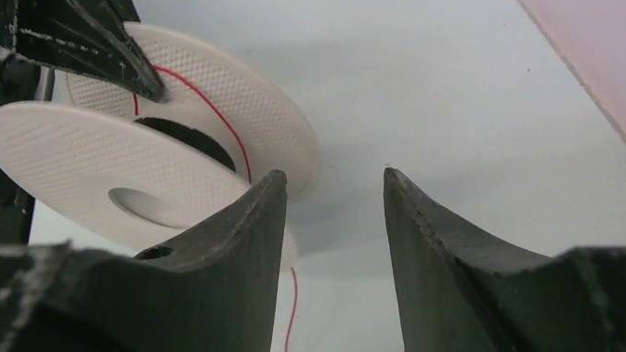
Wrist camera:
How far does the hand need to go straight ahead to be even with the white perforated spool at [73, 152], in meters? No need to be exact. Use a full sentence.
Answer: The forward distance from the fingertips along the gripper's pointing direction to the white perforated spool at [73, 152] is 0.04 metres.
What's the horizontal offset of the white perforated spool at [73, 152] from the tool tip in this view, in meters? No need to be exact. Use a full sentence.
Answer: Compared with the fingertips, the white perforated spool at [73, 152] sits off to the side by 0.14 metres left.
